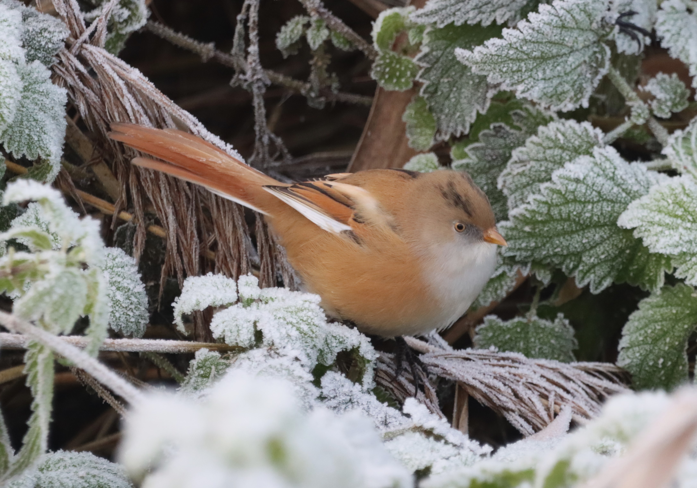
Operator: Can you tell me whether the thin twig near [237, 64] or the small tan bird is closer to the camera?
Robot: small tan bird
Operator: From where this photo was taken, how far away is the spot at [393, 216]? I need it in cm. A rough figure will do. Just the number.
Robot: 34
Operator: is the camera less than 60 centimeters away from the spot at [185, 222]
Robot: yes
Operator: So how far is the spot at [641, 359] from the thin twig near [237, 64]? I need it in cm. A rough figure will do. Just the number.
Robot: 19
Operator: How far back from the lens is the spot at [421, 280]? I need it in cm. A rough figure will do. Just the number.
Robot: 32
Operator: The spot at [641, 359] is how far from the camera? I need it in cm. A rough figure will do. Just the number.
Robot: 33
Operator: In the actual world, the spot at [421, 280] is how far from the small tan bird near [355, 232]? I need it in cm. A rough figure will do. Just the number.
Robot: 3
Operator: Tell me how far it is between the spot at [393, 216] and the spot at [185, 222]. I need it in cm. A rough figure will do. Just the number.
Robot: 7
